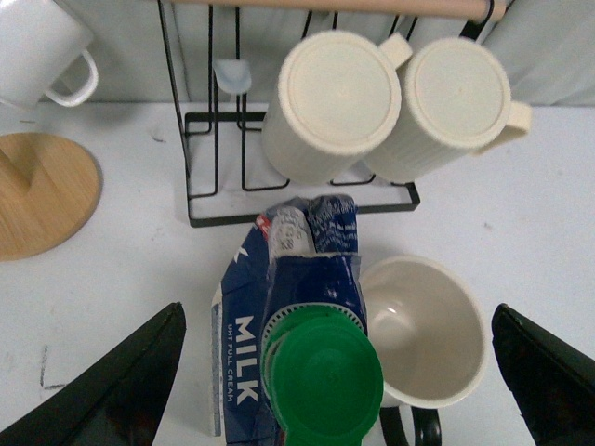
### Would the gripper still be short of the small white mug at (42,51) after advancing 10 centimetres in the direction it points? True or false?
true

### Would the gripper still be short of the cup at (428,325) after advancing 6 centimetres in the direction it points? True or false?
true

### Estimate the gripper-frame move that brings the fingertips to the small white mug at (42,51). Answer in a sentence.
Measured from the fingertips in the gripper frame, the small white mug at (42,51) lies 6.4 inches to the left, 2.0 inches up and 6.7 inches forward.

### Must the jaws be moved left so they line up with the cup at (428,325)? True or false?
false

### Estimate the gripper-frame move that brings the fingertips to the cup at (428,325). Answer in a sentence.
In the end effector's own frame, reaching the cup at (428,325) takes a move of 3.7 inches to the right, 5.6 inches down and 5.4 inches forward.

